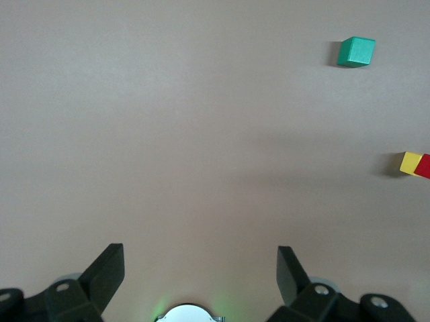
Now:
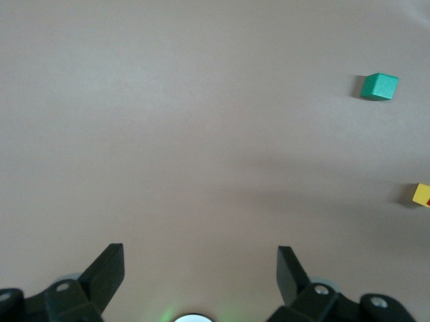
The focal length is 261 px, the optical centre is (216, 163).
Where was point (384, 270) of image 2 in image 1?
[376, 243]
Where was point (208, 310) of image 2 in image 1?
[201, 299]
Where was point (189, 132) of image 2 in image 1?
[159, 121]
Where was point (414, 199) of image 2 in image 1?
[401, 169]
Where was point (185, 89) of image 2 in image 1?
[149, 75]
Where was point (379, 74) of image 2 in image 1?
[354, 38]
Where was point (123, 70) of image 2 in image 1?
[82, 61]
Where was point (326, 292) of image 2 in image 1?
on the gripper
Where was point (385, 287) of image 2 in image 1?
[378, 260]
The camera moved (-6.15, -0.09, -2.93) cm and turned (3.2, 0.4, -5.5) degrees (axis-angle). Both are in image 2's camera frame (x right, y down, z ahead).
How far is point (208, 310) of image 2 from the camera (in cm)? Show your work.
Match in image 1: (201, 299)
Lens distortion: small
With the camera's turn undone = (201, 299) rotated by (-3.2, -0.4, 5.5) degrees = (185, 316)
Shift in x = 185 - 208 = -23 px
Pixels from centre = 185 - 216 = -31 px
Depth = (focal length * move right - pixels from centre * move ahead) / shift = (261 * (-6.15) - (-31) * (-2.93)) / (-23) = (-1605.15 - 90.83) / (-23) = -1695.98 / (-23) = 73.7 cm
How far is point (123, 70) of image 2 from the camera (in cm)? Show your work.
Match in image 1: (82, 61)
Lens distortion: small
With the camera's turn undone = (82, 61) rotated by (-3.2, -0.4, 5.5) degrees = (92, 65)
Shift in x = 92 - 123 = -31 px
Pixels from centre = 92 - 216 = -124 px
Depth = (focal length * move right - pixels from centre * move ahead) / shift = (261 * (-6.15) - (-124) * (-2.93)) / (-31) = (-1605.15 - 363.32) / (-31) = -1968.47 / (-31) = 63.5 cm
